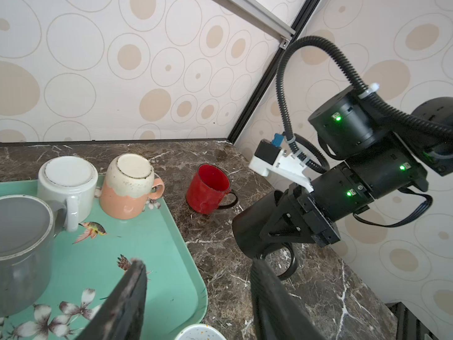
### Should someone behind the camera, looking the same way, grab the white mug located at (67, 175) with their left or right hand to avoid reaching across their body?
Left.

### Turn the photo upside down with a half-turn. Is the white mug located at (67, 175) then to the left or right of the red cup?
Right.

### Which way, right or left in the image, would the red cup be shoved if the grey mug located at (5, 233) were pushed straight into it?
Right.

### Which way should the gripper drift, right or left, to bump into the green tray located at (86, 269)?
Left.

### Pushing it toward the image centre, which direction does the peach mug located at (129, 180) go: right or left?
Right.

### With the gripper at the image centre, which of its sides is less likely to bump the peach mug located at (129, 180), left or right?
Right.

